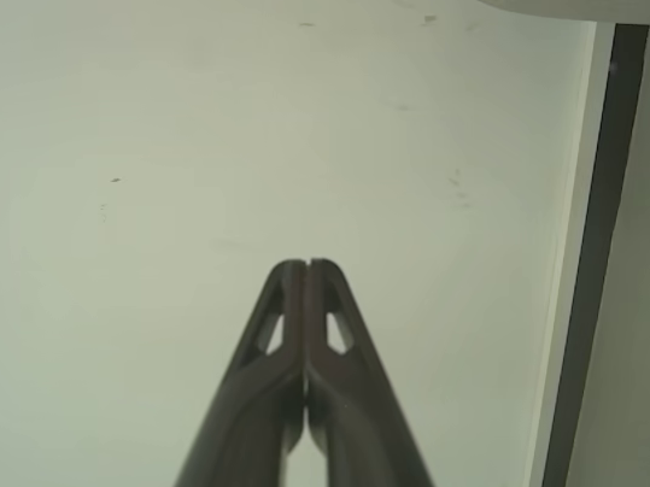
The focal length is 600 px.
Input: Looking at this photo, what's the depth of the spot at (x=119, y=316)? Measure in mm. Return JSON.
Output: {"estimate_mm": 691}
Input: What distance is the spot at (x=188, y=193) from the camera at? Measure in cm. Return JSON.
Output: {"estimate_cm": 64.2}
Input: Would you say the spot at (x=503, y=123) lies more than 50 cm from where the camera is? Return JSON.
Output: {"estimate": true}
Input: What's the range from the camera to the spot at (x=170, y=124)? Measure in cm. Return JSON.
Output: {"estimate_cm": 61.1}
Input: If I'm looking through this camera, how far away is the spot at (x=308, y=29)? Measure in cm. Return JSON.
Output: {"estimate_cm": 59.0}
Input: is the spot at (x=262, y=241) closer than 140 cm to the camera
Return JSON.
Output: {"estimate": true}
